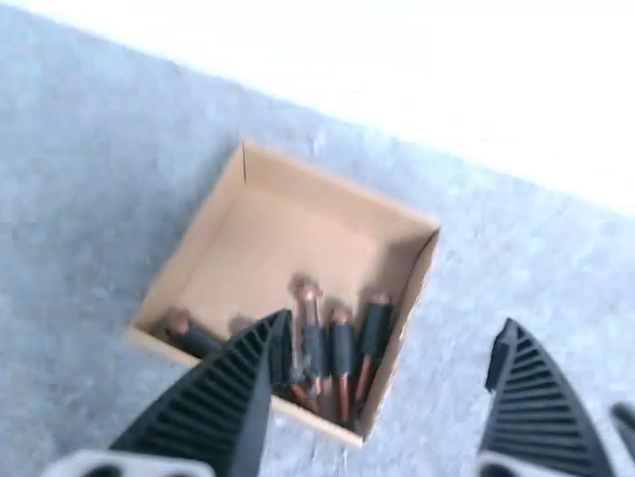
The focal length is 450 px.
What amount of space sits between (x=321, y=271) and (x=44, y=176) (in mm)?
225

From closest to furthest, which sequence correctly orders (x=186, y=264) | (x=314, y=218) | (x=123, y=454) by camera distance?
(x=123, y=454), (x=186, y=264), (x=314, y=218)

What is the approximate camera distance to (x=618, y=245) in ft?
1.22

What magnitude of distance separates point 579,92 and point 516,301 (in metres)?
0.16

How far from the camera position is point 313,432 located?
297 millimetres

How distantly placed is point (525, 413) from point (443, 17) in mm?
279

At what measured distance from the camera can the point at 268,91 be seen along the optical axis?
0.41 meters

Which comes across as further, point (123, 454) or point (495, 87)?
point (495, 87)

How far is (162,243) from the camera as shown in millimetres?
343

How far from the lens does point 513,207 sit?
1.242 feet

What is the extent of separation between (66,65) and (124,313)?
0.23 m

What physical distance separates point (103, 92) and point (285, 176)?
18.6cm

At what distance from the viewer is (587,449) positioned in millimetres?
75

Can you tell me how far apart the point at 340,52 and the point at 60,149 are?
234 mm

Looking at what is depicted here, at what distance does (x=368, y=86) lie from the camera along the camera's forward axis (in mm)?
369

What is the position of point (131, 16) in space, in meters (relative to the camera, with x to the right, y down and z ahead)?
(-0.157, -0.187, 0.391)

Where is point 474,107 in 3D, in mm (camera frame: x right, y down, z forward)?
(122, -102, 351)

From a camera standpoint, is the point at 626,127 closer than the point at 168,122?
Yes

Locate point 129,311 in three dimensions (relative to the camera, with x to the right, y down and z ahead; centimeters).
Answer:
(-13.0, 5.1, 32.0)

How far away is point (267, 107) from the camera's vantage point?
0.40 meters

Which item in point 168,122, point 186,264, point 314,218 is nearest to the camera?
point 186,264

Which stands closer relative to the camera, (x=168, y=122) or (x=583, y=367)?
(x=583, y=367)

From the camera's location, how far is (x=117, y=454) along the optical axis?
74 millimetres
